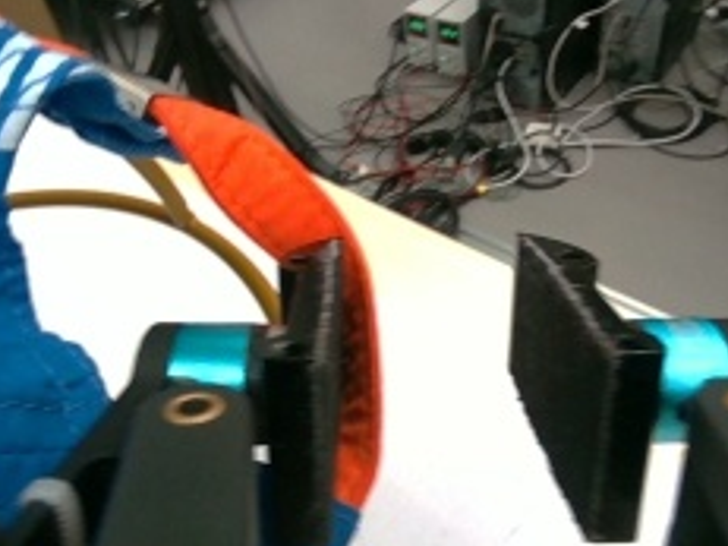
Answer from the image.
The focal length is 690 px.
How far back from the lens is pixel (486, 102)?
5.3 feet.

How far back from the lens is pixel (408, 276)?
1.3 feet.

How far back from the lens is pixel (332, 175)?
5.0 feet.

How far back from the lens is pixel (707, 427)?
0.2 feet.

How far back from the lens is pixel (354, 11)?
6.8 feet.

How far back from the lens is pixel (638, 187)?
4.5 feet.

